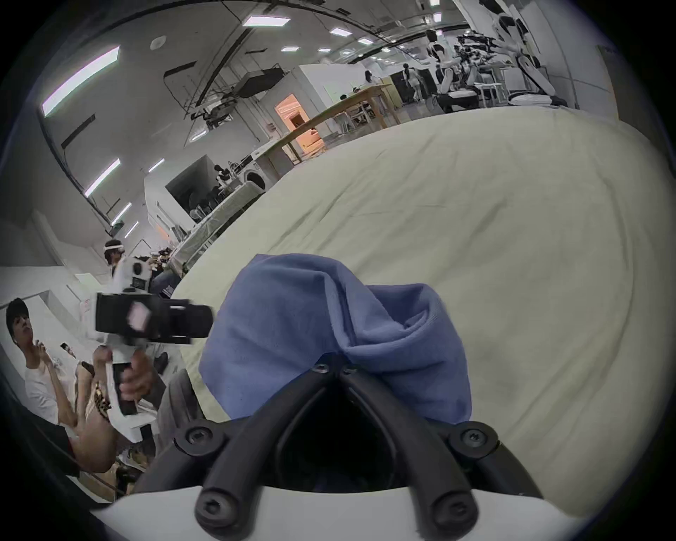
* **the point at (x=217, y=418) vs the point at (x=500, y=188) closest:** The point at (x=217, y=418)
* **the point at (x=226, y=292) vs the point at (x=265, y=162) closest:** The point at (x=226, y=292)
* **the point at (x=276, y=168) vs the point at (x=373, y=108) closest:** The point at (x=373, y=108)
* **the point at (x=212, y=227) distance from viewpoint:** 1.57 m
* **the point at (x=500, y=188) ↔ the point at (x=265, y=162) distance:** 2.79 m
